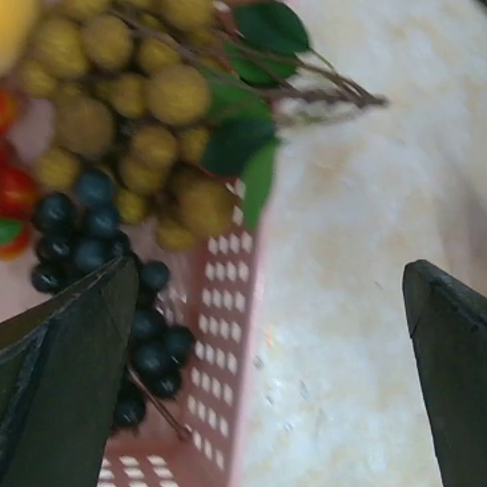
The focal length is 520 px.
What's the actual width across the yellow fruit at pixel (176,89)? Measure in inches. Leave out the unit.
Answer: 1.0
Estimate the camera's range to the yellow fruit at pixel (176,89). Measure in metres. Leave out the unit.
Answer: 0.224
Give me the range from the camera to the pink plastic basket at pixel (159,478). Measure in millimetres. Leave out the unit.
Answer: 249
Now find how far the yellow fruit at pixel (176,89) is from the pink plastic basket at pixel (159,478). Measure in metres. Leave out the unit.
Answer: 0.183
